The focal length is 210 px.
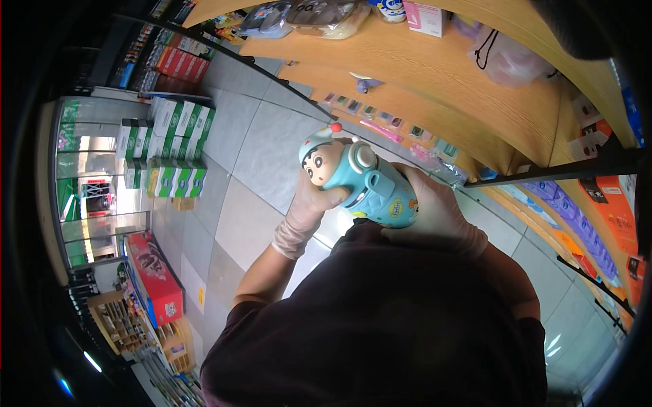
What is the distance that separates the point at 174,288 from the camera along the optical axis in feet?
7.638

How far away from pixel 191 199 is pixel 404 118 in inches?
91.87

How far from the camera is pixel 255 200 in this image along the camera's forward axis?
5.828 ft

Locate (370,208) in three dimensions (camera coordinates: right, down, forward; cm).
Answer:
(4.7, 0.1, 25.7)

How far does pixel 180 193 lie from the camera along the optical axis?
1.798 meters

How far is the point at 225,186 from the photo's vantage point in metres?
1.863

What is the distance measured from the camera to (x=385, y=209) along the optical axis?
0.258 meters

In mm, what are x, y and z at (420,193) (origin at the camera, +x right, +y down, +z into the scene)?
(116, -19, 258)

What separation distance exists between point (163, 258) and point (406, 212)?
12.491 feet

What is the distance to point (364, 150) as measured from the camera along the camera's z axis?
22.8 centimetres

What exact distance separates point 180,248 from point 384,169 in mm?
3075

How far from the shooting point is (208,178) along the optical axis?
1940mm

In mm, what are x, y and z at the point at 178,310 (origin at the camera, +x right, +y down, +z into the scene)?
(-2494, 1658, 2384)

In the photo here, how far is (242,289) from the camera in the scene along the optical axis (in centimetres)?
33.4

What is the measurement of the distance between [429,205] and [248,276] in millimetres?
315

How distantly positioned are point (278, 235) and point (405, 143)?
1026mm

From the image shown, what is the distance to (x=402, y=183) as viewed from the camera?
259 millimetres

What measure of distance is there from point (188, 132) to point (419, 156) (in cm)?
216.9
